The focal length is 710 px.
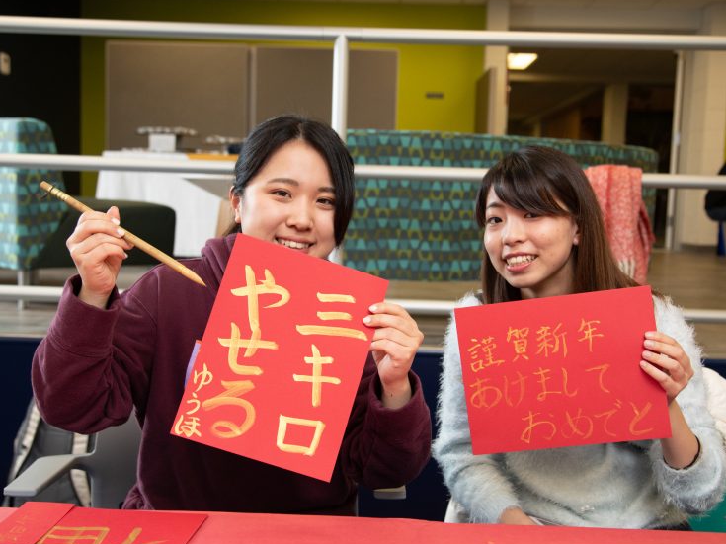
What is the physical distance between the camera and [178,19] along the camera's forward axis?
760cm

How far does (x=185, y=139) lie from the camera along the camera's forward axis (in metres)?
7.03

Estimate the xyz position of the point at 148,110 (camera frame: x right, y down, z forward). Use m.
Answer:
(-2.17, -1.64, 7.15)

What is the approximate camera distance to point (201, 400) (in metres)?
0.62

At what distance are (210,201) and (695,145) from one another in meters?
5.43

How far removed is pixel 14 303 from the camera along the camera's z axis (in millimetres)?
2166

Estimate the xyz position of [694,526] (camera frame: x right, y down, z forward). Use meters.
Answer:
(0.47, 0.36, 1.01)

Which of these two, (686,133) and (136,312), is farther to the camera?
(686,133)

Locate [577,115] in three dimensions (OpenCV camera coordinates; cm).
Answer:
(413, -302, 1361)

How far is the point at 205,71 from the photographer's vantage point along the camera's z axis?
7116 mm

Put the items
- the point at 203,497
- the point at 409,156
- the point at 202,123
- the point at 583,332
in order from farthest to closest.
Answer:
1. the point at 202,123
2. the point at 409,156
3. the point at 203,497
4. the point at 583,332

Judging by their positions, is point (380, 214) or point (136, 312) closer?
point (136, 312)

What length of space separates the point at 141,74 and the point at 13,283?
443cm

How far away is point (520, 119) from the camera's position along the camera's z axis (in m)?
16.8

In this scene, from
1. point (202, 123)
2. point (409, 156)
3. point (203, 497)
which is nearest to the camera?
point (203, 497)

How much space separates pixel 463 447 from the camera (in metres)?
1.06

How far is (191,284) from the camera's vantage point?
958 mm

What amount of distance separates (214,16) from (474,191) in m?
5.69

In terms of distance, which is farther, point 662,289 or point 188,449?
point 662,289

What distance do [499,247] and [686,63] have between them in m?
7.55

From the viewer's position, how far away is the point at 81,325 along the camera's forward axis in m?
0.73

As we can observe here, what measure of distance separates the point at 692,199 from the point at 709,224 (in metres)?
0.31

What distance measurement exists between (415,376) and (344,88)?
3.16 ft
